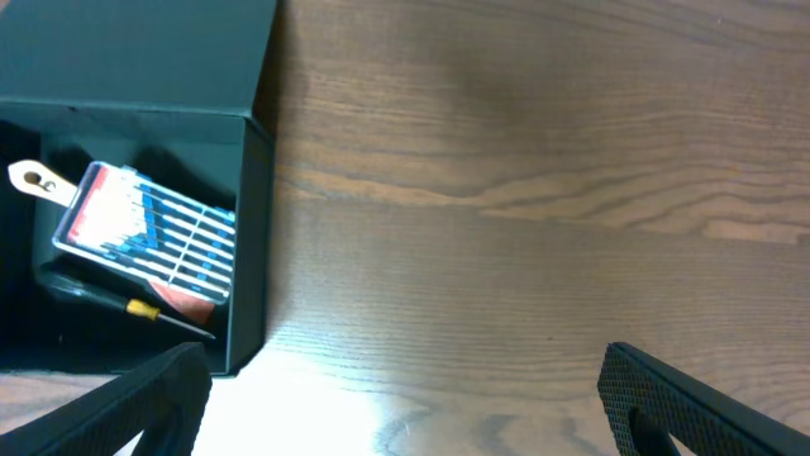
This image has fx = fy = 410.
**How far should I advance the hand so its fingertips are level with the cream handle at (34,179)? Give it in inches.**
9.3 inches or so.

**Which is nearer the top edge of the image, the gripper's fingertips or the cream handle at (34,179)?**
The cream handle at (34,179) is closer to the top edge than the gripper's fingertips.

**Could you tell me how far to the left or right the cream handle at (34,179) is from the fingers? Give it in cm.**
Just about 29.3 centimetres left.

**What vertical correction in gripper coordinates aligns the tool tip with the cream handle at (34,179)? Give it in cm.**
Move 2.9 centimetres down.

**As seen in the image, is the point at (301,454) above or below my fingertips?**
In the image, the point at (301,454) is below the fingertips.

